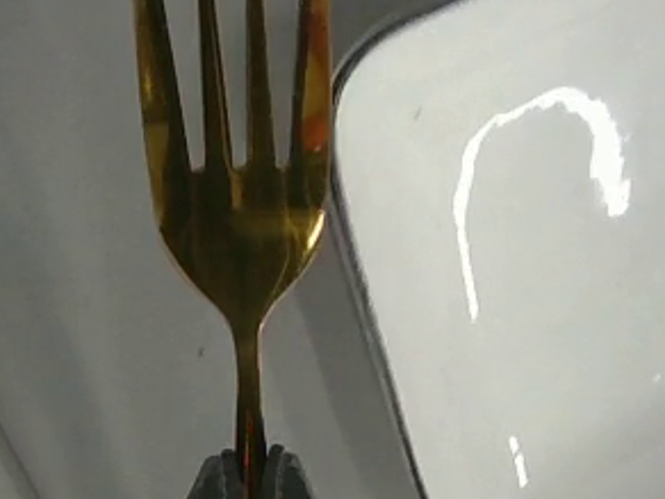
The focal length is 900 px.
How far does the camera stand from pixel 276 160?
0.422 feet

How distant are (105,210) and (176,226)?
0.073m

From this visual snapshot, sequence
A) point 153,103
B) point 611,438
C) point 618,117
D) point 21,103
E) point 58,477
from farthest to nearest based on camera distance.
point 611,438
point 618,117
point 58,477
point 21,103
point 153,103

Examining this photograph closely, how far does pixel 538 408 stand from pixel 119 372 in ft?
0.368

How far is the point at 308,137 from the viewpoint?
0.419 feet

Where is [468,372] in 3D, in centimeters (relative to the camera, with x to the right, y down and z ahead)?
(3.4, 3.2, 23.0)

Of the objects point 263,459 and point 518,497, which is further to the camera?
point 518,497

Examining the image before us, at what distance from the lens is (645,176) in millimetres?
236

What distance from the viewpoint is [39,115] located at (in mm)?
185

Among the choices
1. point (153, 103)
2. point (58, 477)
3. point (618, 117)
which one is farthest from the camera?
point (618, 117)

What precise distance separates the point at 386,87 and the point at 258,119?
0.226ft

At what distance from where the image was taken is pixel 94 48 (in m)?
0.186

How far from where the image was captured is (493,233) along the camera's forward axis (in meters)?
0.223

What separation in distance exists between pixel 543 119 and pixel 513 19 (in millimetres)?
27

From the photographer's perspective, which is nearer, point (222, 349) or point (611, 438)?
point (222, 349)

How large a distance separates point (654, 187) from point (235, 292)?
14.6 centimetres

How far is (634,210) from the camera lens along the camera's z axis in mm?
237

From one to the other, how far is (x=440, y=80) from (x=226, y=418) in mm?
94

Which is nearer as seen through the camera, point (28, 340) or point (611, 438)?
point (28, 340)

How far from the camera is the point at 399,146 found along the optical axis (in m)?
0.203

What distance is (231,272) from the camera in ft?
0.425

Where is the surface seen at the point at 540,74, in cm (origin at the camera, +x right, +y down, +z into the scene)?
(4.7, -3.9, 21.5)

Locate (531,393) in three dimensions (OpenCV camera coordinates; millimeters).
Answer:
(53, 38, 240)
